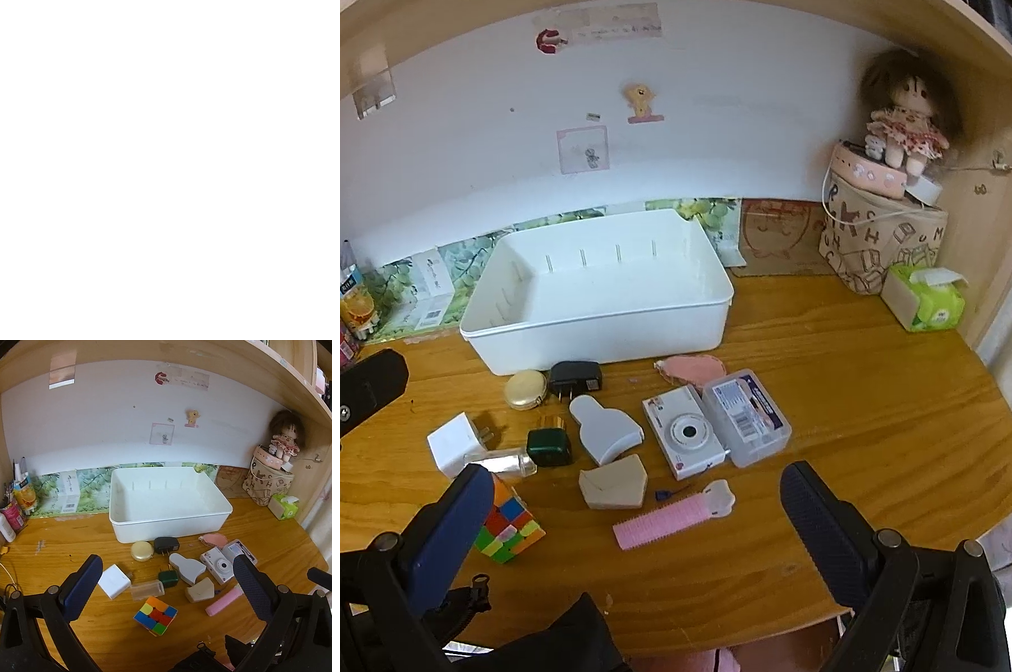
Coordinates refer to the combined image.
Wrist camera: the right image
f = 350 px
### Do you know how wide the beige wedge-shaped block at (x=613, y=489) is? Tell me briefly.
Around 5.9 centimeters across.

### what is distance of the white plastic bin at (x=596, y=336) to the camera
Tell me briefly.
The camera is 38.0 centimeters from the white plastic bin at (x=596, y=336).

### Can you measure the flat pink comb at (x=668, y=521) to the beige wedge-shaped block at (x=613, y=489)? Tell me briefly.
About 5.7 centimeters.

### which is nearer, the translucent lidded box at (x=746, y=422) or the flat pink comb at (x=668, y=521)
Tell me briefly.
Going with the flat pink comb.

